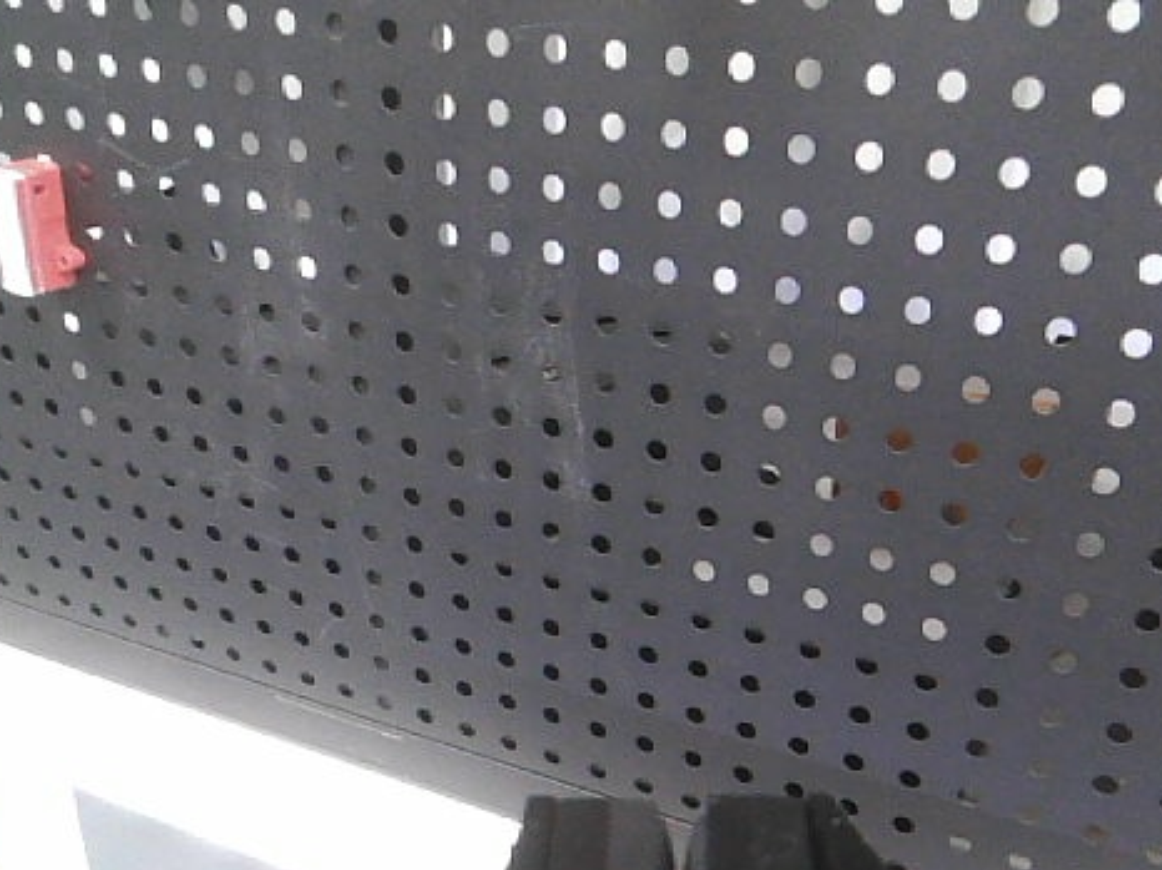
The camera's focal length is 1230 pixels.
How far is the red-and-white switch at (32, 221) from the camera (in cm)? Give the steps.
Physical size ≈ 3.8 cm
Edges: (19, 160), (48, 292)
Size in pixels = √((48 - 19)² + (292 - 160)²) = 135 px
Distance from the camera = focal length · physical size / size in pixels = 1230 · 3.8 / 135 = 34.6 cm
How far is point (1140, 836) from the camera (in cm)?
31.4
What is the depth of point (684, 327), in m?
0.309
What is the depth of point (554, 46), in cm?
29.4
